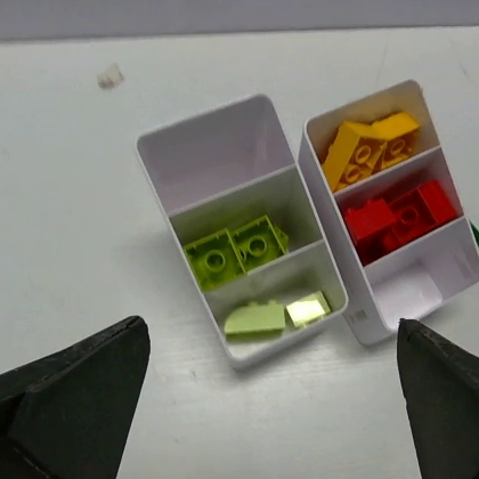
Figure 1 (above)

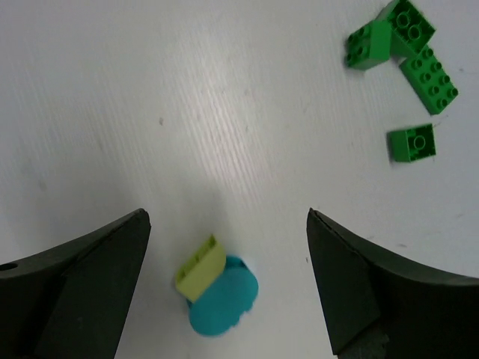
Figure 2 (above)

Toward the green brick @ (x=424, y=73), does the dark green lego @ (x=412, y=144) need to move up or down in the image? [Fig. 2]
up
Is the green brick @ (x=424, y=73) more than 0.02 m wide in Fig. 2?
Yes.
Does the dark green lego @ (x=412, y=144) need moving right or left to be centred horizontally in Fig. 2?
left
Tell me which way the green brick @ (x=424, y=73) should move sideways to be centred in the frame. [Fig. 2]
left
